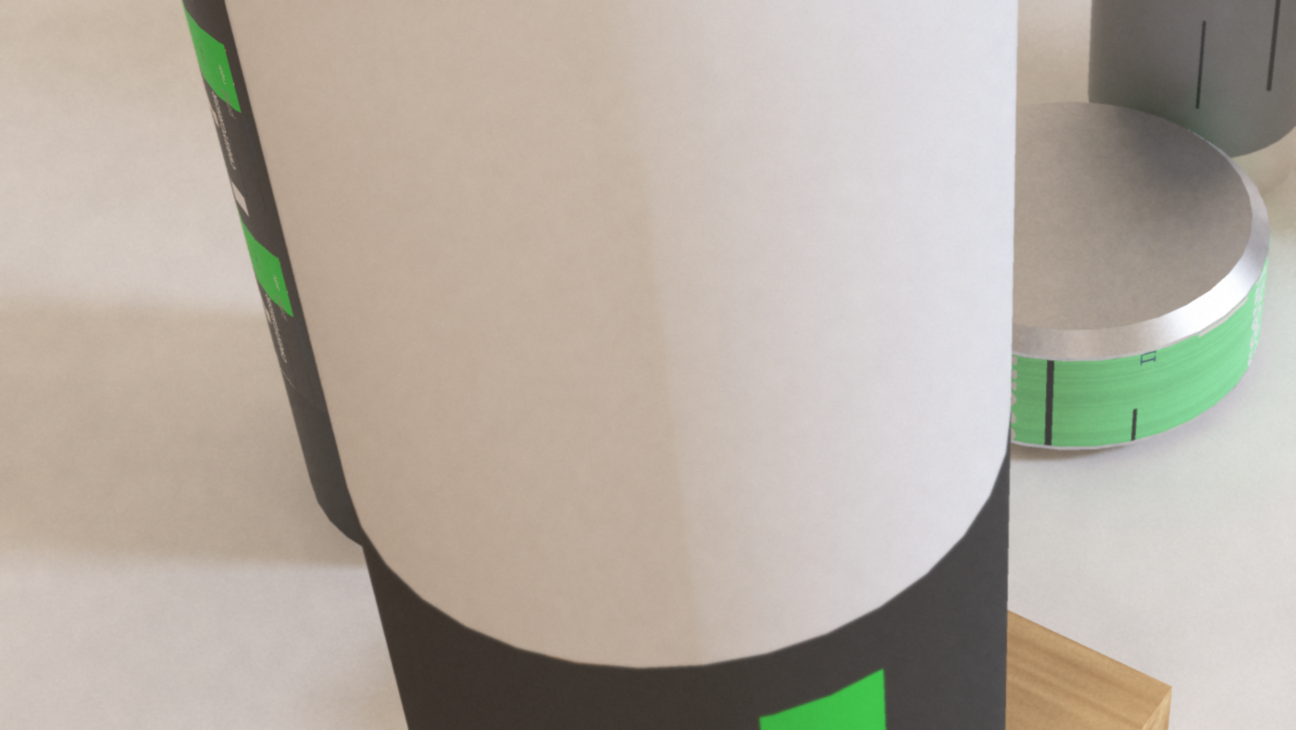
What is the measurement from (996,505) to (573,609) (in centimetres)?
6.0

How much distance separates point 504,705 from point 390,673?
19.5 centimetres

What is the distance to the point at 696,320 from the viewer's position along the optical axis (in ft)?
0.825

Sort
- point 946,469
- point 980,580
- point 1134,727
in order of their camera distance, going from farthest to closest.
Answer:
point 1134,727
point 980,580
point 946,469

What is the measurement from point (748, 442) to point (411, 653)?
7.2cm

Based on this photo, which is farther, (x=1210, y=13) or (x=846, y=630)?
(x=1210, y=13)

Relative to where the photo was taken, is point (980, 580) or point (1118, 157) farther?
point (1118, 157)

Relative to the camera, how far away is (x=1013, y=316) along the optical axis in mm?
504

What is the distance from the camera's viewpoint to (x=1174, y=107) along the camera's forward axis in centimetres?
55.8

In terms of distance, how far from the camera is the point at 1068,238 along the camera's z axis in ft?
1.705

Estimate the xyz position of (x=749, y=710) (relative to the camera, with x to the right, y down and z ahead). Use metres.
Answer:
(0.012, 0.042, 0.295)

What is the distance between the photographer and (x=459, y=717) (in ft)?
1.030

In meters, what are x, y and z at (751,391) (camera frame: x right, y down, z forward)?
(0.011, 0.003, 0.260)

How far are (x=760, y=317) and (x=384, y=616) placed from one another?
91mm

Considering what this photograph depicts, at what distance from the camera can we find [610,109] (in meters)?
0.235

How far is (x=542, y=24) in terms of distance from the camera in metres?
0.233

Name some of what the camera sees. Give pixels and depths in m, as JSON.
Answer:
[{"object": "can", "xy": [1127, 276], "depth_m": 0.509}]

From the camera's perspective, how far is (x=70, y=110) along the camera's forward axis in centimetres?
64.6
